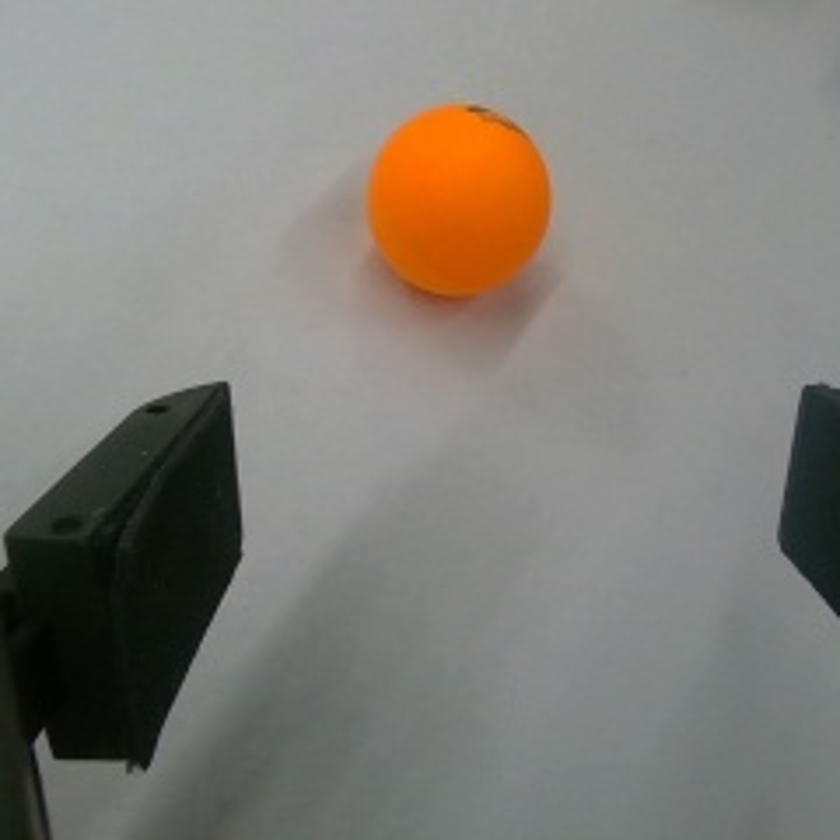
| width of the ball at (463, 197) (cm) | 4 |
